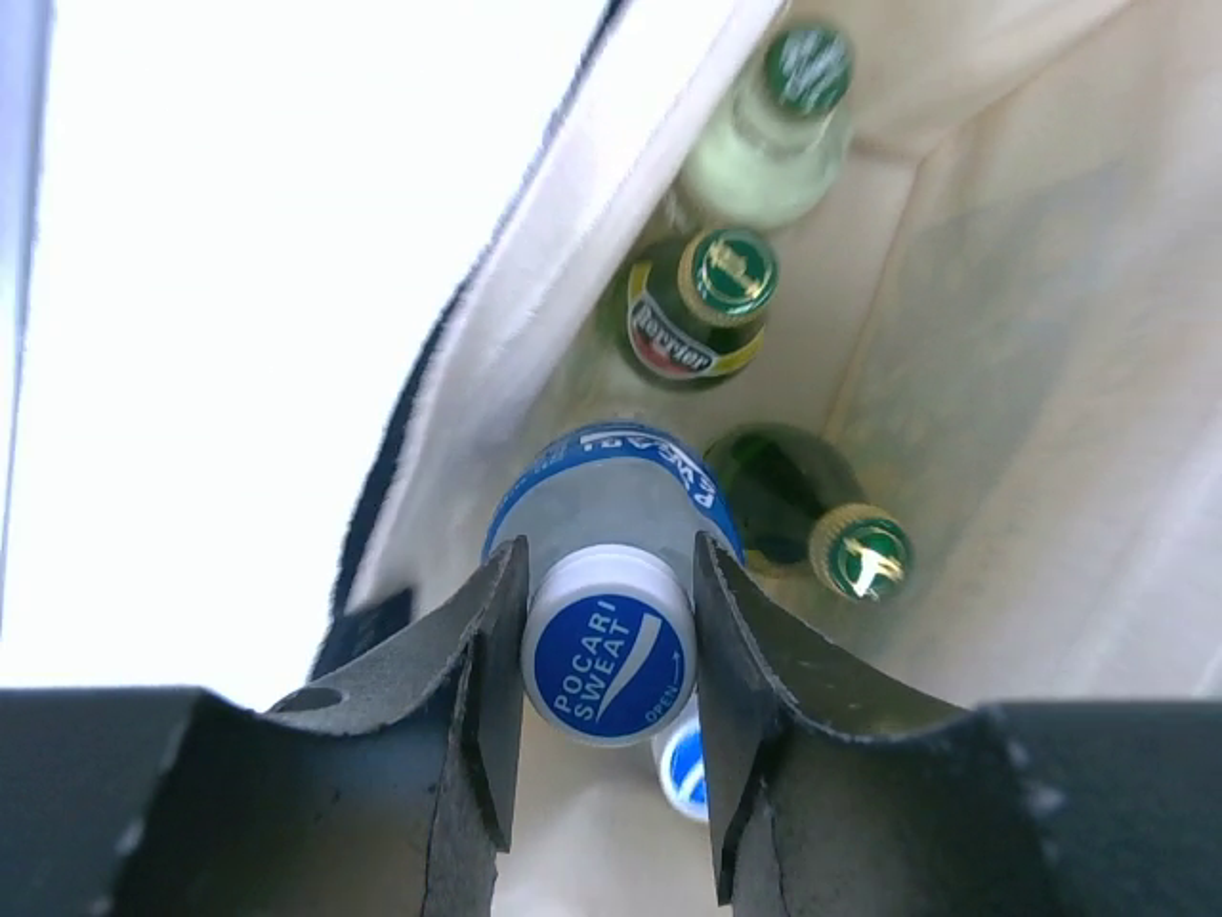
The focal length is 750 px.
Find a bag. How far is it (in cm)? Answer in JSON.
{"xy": [995, 325], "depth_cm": 29.4}
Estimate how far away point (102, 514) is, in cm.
39.8
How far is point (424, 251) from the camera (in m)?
0.389
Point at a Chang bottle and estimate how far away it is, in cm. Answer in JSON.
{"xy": [770, 151], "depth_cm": 25.3}
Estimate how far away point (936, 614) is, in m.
0.236
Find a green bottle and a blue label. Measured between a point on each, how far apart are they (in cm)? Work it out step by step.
Green bottle: at (718, 272), depth ~ 20.8 cm
Blue label: at (608, 654), depth ~ 12.1 cm
Gap across the image ~ 8.9 cm
Depth gap = 20.8 - 12.1 = 8.7 cm
Distance = sqrt(gap across the image**2 + depth gap**2) = sqrt(8.9**2 + 8.7**2) = 12.4 cm
